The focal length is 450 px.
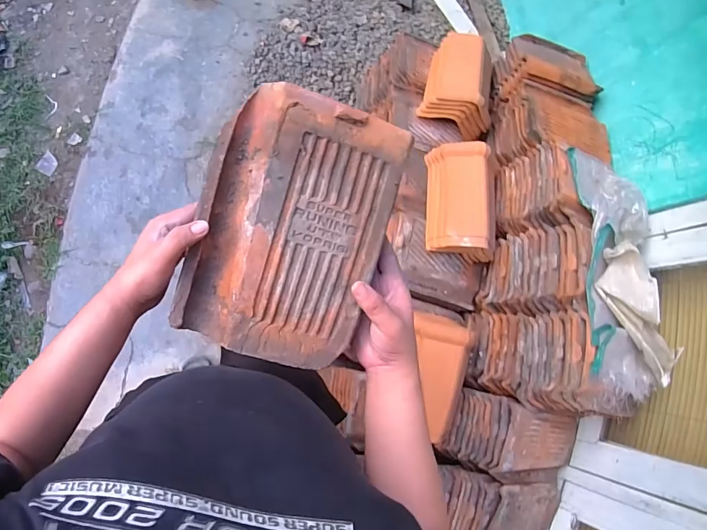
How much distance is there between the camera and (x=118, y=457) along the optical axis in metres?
0.244

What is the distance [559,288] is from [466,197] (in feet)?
1.033

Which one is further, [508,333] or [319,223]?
[508,333]

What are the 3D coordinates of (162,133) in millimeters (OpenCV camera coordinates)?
(-673, -509, 1499)

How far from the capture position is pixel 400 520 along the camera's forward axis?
295 millimetres

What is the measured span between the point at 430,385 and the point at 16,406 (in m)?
0.892

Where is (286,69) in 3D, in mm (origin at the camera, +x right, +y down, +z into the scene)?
(-216, -777, 1632)

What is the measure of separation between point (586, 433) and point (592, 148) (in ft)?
2.418

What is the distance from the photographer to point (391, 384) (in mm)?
516

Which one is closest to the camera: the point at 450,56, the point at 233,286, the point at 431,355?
the point at 233,286

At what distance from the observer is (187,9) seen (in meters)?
1.579

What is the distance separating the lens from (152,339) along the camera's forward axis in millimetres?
1371

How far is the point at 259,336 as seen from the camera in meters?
0.467

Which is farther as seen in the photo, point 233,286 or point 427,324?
point 427,324

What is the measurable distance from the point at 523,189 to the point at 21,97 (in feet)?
5.999

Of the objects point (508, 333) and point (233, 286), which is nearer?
point (233, 286)

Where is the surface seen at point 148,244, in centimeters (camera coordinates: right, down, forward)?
(-21.3, -2.6, 43.3)

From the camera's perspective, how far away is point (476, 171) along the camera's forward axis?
1.093 meters

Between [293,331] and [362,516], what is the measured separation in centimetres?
23.9

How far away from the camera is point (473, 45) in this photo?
118.8 cm

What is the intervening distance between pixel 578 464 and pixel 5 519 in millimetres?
1279

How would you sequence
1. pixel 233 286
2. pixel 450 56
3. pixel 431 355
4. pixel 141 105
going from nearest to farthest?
pixel 233 286
pixel 431 355
pixel 450 56
pixel 141 105

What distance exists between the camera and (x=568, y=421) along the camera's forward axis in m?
1.062
